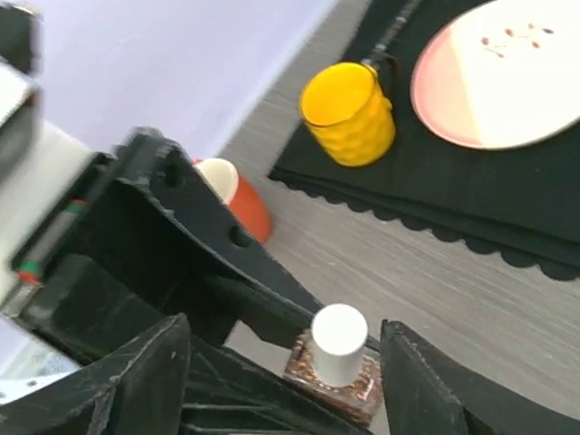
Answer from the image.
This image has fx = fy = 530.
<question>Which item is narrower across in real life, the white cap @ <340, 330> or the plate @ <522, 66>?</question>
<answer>The white cap.</answer>
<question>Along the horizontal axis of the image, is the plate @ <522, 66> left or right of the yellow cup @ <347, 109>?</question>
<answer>Right.</answer>
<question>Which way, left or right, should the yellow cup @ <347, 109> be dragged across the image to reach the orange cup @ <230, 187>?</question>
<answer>Left.</answer>
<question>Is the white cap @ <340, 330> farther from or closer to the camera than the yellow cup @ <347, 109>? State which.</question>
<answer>Closer.</answer>
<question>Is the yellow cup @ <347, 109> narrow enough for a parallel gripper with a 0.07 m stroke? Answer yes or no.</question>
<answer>No.</answer>
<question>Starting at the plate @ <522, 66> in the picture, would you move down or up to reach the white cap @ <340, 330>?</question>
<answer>Down.</answer>
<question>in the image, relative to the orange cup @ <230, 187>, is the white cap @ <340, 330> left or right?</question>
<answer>Right.</answer>
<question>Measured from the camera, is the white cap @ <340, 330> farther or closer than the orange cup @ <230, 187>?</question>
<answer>Closer.</answer>
